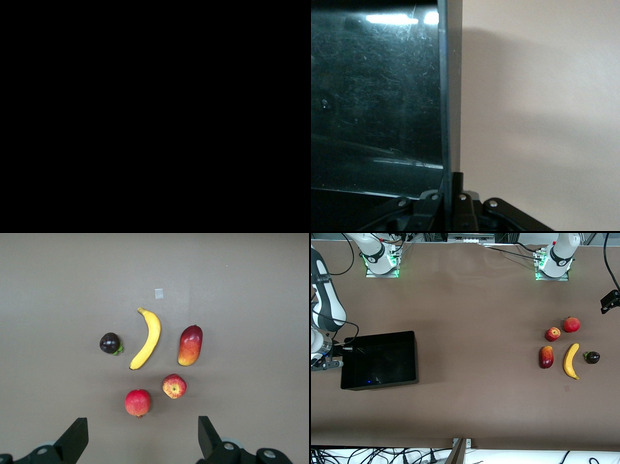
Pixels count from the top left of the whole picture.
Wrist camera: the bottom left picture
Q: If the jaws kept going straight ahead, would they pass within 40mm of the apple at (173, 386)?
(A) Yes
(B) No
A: (B) No
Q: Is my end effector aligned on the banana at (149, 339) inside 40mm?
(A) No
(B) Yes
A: (A) No
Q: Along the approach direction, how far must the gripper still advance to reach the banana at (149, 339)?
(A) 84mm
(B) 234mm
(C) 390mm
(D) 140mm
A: (C) 390mm
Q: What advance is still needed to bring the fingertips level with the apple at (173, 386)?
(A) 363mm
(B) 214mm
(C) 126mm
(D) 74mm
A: (A) 363mm
